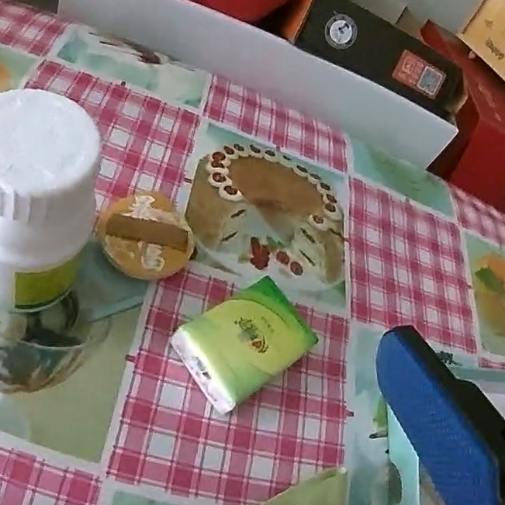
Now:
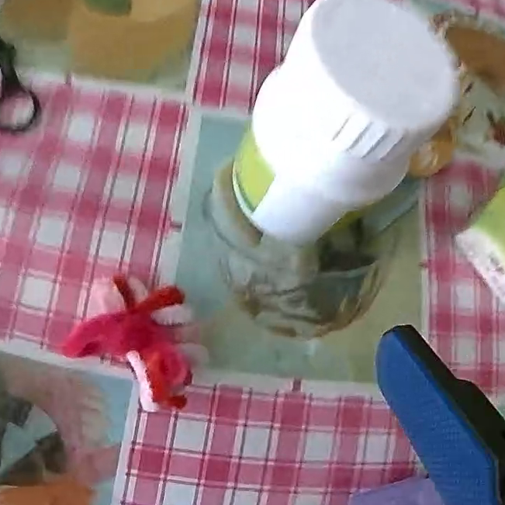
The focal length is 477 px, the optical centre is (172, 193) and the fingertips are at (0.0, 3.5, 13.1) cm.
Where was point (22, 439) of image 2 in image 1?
out of view
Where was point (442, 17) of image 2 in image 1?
[234, 148]
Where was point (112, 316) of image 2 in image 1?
out of view
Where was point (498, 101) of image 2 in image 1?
[270, 228]
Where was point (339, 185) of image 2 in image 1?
out of view
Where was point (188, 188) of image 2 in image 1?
out of view
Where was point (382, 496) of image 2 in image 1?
out of view
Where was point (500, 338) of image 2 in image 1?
[209, 443]
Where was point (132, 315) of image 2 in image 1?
out of view
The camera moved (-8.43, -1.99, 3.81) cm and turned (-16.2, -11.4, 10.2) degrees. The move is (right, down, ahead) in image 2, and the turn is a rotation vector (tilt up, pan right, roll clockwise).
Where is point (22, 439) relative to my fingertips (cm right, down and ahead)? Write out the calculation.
Match in image 1: out of view, so can't triangulate
Depth ≈ 16.4 cm
Right of the camera ≈ -5.9 cm
Down from the camera ≈ 9.7 cm
Offset = (right, down, depth) - fingertips = (-5.9, 9.7, 16.4) - (0.0, 3.5, 13.1) = (-5.9, 6.2, 3.3) cm
Between the fingers? no
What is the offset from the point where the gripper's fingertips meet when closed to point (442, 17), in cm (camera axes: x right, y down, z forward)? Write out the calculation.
Match in image 1: (234, 148)
Lens distortion: too large to triangulate
Depth ≈ 26.3 cm
Right of the camera ≈ 17.8 cm
Down from the camera ≈ -11.6 cm
Offset = (right, down, depth) - fingertips = (17.8, -11.6, 26.3) - (0.0, 3.5, 13.1) = (17.8, -15.1, 13.2) cm
Between the fingers? no
